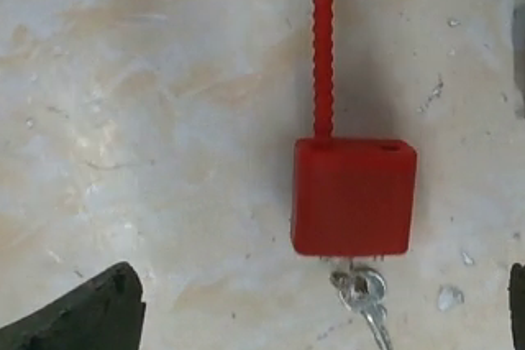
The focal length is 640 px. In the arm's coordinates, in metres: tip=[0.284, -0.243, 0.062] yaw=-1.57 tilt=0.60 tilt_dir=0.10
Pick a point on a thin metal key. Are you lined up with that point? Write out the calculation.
Thin metal key: pixel (360, 288)
Going straight down, the gripper lands at: (336, 238)
Offset right in the picture: about 0.007 m
Offset up in the picture: about -0.024 m
Picture right, in the arm's axes = (cos(yaw), sin(yaw)) = (cos(-1.57), sin(-1.57)) = (0.001, -1.000)
Picture up, in the arm's axes = (-sin(yaw), cos(yaw)) = (1.000, 0.001)
Move = offset right * picture right + offset up * picture up = 0.007 * (0.001, -1.000) + (-0.024) * (1.000, 0.001) = (-0.024, -0.007) m
Goal = tip + move = (0.284, -0.243) + (-0.024, -0.007) = (0.260, -0.250) m
Length of the move = sqrt((-0.024)^2 + (-0.007)^2) = 0.025 m
Lined up (within 0.02 m)? 0.025 >= 0.02, so no
